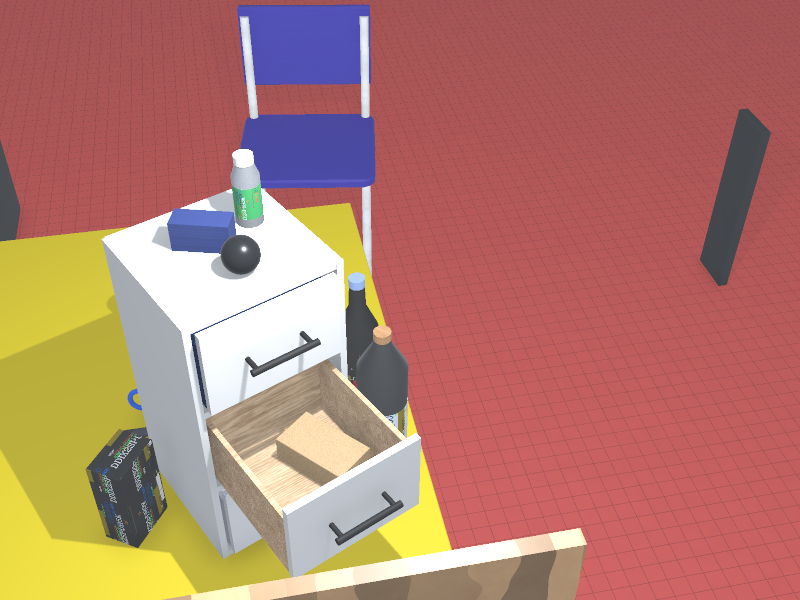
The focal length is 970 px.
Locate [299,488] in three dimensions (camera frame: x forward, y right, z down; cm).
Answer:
(150.8, -15.6, 29.3)

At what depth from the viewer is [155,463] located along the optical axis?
1.619 metres

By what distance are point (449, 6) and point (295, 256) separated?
4014mm

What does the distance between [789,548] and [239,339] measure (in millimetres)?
1822

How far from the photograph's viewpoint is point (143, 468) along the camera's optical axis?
158.5 centimetres

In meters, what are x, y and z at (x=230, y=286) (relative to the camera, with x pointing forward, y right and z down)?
(1.363, -0.238, -0.019)

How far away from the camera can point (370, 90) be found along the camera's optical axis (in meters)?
4.416

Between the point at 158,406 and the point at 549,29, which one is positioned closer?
the point at 158,406

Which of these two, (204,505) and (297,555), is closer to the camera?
(297,555)

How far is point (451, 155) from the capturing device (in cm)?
399.9

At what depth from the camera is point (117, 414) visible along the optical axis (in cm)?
186.9

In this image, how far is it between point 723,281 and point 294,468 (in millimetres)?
2246

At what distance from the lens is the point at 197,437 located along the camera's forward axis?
1442 mm

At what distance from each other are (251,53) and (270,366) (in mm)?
2027

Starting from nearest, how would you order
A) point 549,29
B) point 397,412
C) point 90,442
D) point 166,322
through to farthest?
1. point 166,322
2. point 397,412
3. point 90,442
4. point 549,29

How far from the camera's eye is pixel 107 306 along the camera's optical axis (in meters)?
2.110

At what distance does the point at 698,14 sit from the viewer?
5072 mm
